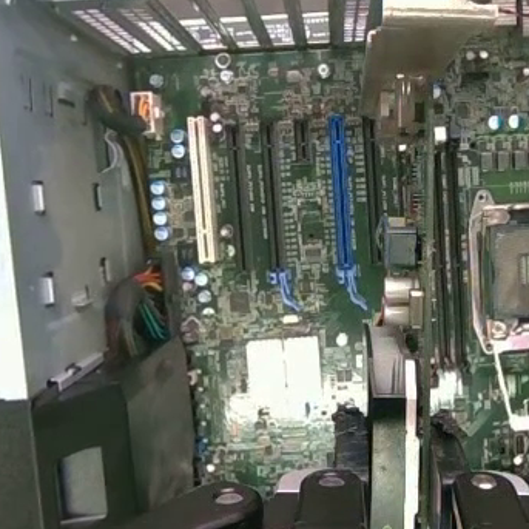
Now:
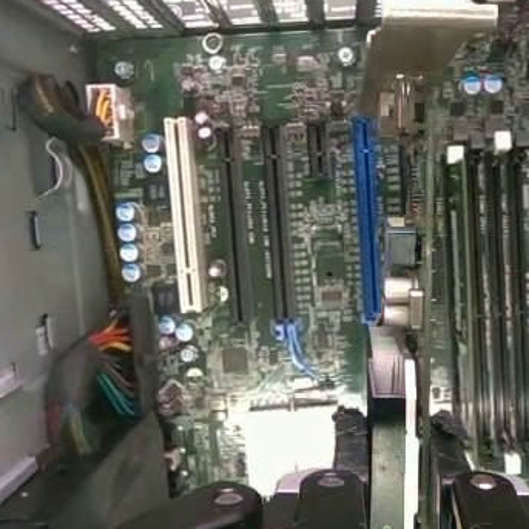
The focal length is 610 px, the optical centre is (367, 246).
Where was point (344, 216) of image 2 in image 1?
[323, 192]
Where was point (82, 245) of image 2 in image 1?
[126, 212]
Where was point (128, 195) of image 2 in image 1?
[159, 175]
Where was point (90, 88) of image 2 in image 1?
[133, 95]
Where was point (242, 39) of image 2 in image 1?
[245, 57]
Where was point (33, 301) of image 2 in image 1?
[96, 247]
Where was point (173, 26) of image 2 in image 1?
[193, 48]
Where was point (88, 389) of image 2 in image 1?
[135, 312]
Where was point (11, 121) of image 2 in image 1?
[84, 118]
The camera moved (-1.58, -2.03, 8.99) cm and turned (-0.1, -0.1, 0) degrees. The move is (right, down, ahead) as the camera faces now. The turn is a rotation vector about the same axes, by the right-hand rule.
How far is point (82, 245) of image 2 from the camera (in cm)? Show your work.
Match in image 1: (126, 212)
Lens distortion: small
With the camera's turn undone = (126, 212) rotated by (0.1, 0.1, 0) degrees = (127, 211)
Shift in x = 127 - 82 = 45 px
Pixels from centre = 127 - 367 = -240 px
Depth = (focal length · move right - pixels from centre · move ahead) / shift = (610 · (-1.58) - (-240) · 8.99) / 45 = (-963.8 - (-2157.6)) / 45 = 1193.8 / 45 = 26.5 cm
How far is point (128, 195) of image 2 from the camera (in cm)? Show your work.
Match in image 1: (159, 175)
Lens distortion: small
With the camera's turn undone = (159, 175) rotated by (0.1, 0.1, 0) degrees = (160, 174)
Shift in x = 160 - 128 = 32 px
Pixels from centre = 160 - 367 = -207 px
Depth = (focal length · move right - pixels from centre · move ahead) / shift = (610 · (-1.58) - (-207) · 8.99) / 32 = (-963.8 - (-1860.93)) / 32 = 897.13 / 32 = 28.0 cm
